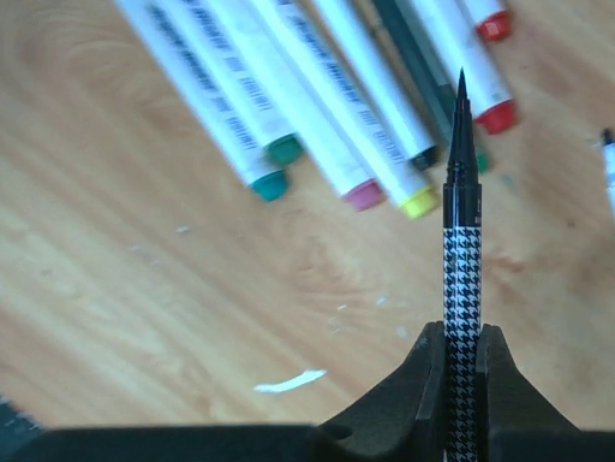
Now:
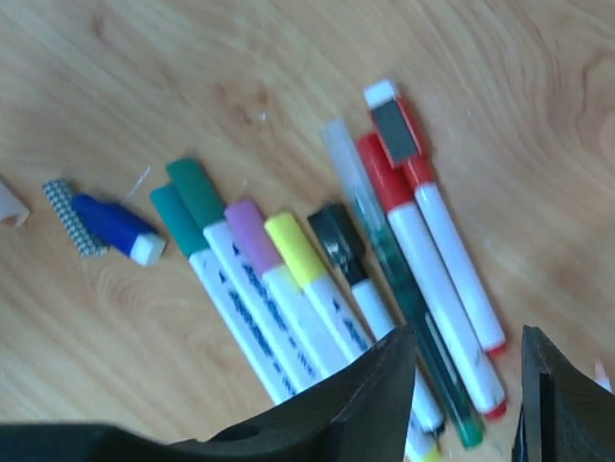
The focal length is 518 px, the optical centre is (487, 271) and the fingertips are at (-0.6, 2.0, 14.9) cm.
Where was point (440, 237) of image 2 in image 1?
out of view
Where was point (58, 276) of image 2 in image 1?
out of view
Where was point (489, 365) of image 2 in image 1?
[485, 51]
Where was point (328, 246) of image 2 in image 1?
out of view
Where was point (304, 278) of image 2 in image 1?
out of view
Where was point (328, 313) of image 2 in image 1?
[273, 11]
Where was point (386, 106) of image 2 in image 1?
out of view
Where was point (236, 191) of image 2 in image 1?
out of view
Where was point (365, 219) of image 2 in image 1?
out of view
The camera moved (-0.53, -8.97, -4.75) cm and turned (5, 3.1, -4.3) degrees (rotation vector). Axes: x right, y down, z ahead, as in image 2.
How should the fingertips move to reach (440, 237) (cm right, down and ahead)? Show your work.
Same point in image 1: out of view, so can't triangulate
Estimated depth ≈ 19.8 cm
Right of the camera = (x - centre x) × depth / focal length = (440 - 487) × 19.8 / 518 = -1.8 cm
Down from the camera = (y - centre y) × depth / focal length = (237 - 271) × 19.8 / 518 = -1.3 cm
Offset = (right, down, depth) - fingertips = (-1.8, -1.3, 19.8) - (-0.6, 2.0, 14.9) = (-1.2, -3.3, 4.9) cm
Would closing now pinch that exact spot? no
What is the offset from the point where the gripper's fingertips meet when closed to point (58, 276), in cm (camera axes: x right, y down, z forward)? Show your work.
Same point in image 1: out of view, so can't triangulate
Estimated depth ≈ 24.0 cm
Right of the camera ≈ -20.2 cm
Down from the camera ≈ 0.2 cm
Offset = (right, down, depth) - fingertips = (-20.2, 0.2, 24.0) - (-0.6, 2.0, 14.9) = (-19.6, -1.8, 9.1) cm
Would closing now pinch that exact spot? no
